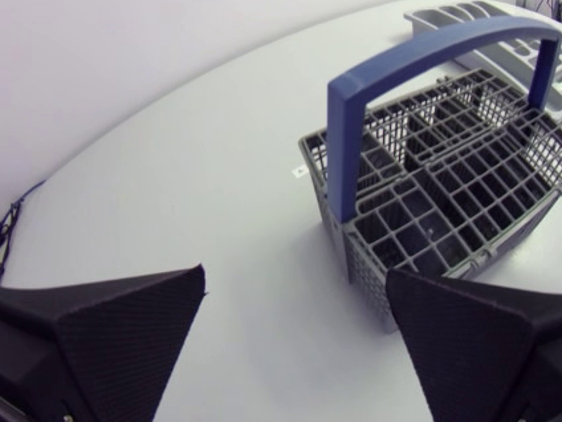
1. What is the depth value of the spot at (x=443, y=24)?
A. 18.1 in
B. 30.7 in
A. 18.1 in
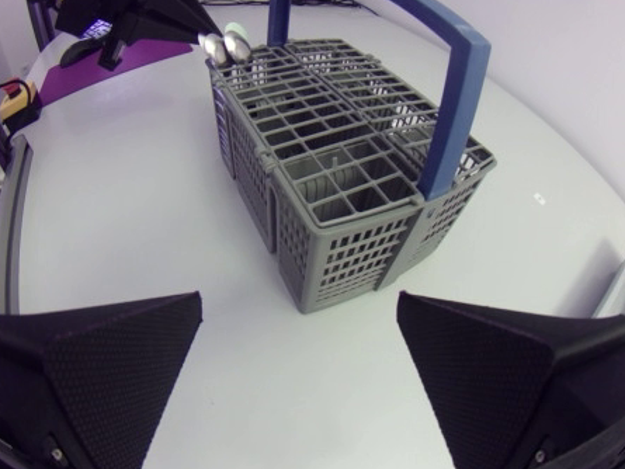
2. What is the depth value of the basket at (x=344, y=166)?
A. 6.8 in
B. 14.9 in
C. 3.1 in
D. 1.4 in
A. 6.8 in
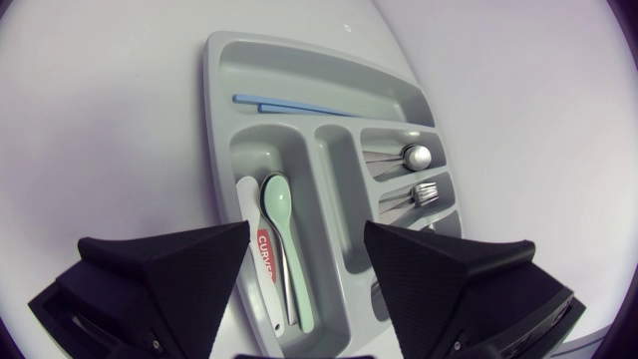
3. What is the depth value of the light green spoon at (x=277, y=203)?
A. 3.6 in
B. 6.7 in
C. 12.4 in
B. 6.7 in
